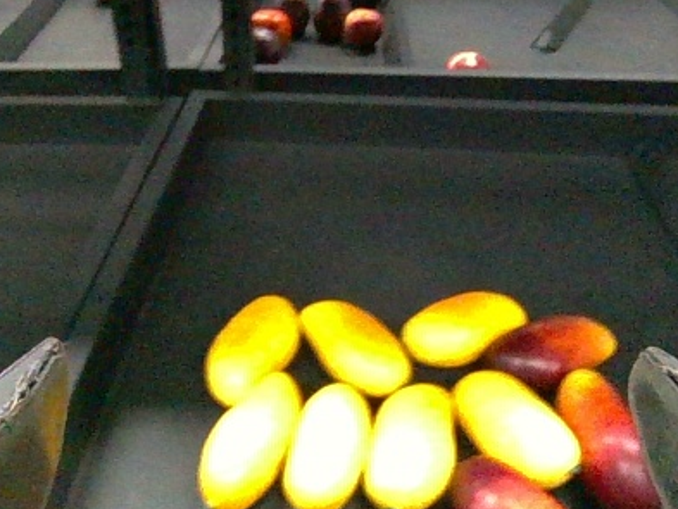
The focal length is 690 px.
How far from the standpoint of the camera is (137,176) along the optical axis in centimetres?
80.5

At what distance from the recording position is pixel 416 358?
663 mm

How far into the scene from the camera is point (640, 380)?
4.09 inches

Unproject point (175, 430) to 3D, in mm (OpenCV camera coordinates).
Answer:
(-142, 152, 594)

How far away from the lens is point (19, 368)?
8.7 centimetres

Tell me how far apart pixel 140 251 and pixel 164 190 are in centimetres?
11.1

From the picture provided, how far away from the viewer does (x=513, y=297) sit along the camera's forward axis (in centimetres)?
74.9

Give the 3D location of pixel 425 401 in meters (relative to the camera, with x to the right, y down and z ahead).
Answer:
(0.070, 0.120, 0.579)

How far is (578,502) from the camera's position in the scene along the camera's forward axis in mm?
547

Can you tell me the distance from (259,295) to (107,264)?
0.538 ft

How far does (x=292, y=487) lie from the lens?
1.705 feet

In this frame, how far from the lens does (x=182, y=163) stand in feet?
2.820

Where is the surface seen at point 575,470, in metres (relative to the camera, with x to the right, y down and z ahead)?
(0.177, 0.162, 0.540)

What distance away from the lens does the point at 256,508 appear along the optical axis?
21.24 inches

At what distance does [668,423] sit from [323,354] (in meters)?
0.553
